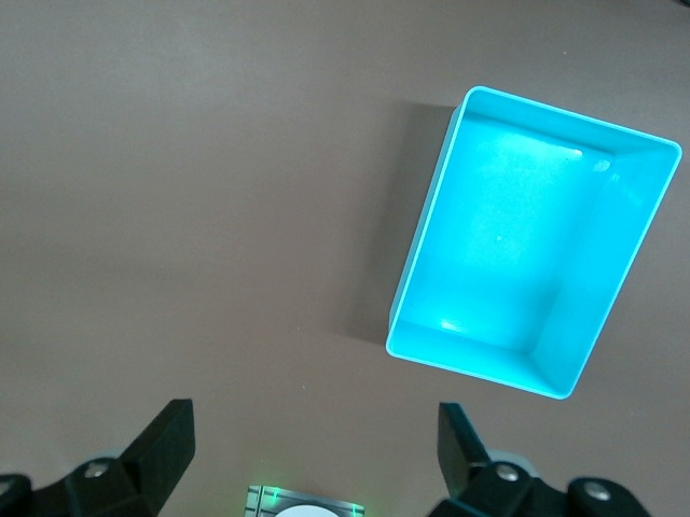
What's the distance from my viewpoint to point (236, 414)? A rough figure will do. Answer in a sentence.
Along the camera's viewing axis, point (236, 414) is 65 cm out.
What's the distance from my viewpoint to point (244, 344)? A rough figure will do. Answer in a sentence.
Along the camera's viewing axis, point (244, 344) is 62 cm out.
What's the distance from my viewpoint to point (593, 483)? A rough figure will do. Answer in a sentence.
Along the camera's viewing axis, point (593, 483) is 10 cm out.
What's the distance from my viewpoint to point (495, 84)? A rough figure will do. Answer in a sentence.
Along the camera's viewing axis, point (495, 84) is 52 cm out.
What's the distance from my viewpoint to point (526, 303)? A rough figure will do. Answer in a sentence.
Along the camera's viewing axis, point (526, 303) is 59 cm out.
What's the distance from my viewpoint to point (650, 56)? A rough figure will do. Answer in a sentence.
Along the camera's viewing axis, point (650, 56) is 51 cm out.
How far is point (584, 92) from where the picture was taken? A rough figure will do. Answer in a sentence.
The depth at point (584, 92) is 52 cm.
